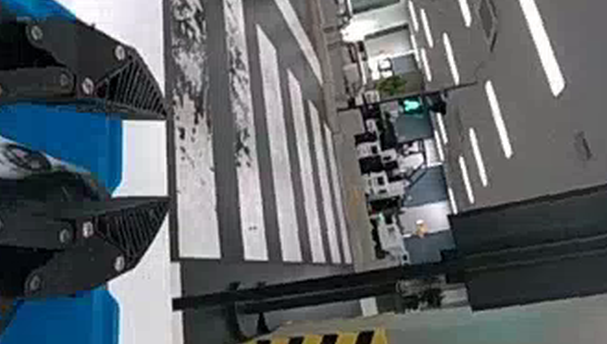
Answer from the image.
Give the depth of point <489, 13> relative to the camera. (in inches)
Estimated at 214.9 inches.
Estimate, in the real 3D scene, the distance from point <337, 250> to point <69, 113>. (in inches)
~207.9 inches
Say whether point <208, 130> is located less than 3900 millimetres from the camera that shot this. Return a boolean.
true
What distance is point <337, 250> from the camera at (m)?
The depth is 5.439 metres.
